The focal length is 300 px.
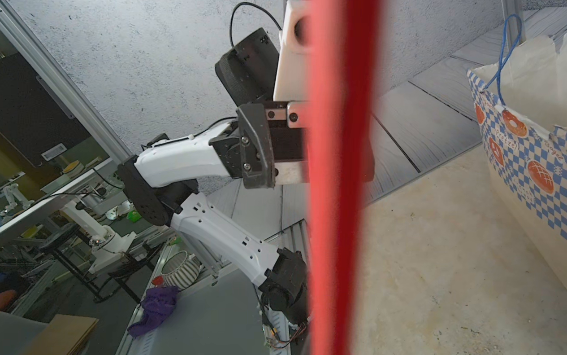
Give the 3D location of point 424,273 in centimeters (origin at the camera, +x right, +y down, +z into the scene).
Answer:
(26.8, 16.9, 54.2)

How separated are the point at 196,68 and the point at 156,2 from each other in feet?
0.439

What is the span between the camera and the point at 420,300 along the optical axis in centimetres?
50.9

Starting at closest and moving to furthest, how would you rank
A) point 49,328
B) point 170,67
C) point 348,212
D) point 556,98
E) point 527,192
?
point 348,212 < point 527,192 < point 556,98 < point 170,67 < point 49,328

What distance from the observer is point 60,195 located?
873 millimetres

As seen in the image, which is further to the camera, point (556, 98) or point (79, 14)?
point (79, 14)

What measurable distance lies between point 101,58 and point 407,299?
2.461 ft

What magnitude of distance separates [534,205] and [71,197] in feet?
3.428

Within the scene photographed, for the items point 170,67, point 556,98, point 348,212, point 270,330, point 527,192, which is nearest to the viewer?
point 348,212

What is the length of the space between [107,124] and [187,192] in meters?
0.328

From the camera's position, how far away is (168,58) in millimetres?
678

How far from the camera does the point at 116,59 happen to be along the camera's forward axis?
67.7 cm

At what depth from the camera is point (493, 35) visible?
672 millimetres

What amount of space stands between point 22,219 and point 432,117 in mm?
1040

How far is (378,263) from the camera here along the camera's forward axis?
620 millimetres

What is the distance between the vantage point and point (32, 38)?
64.9cm

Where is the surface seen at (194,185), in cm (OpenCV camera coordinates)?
(-14.5, 1.2, 53.9)

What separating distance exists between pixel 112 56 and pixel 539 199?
31.91 inches

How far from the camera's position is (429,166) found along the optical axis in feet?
2.531

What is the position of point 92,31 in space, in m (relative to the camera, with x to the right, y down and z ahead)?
(-0.371, -0.271, 0.651)

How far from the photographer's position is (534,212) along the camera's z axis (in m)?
0.405

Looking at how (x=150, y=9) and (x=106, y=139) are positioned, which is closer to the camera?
(x=150, y=9)
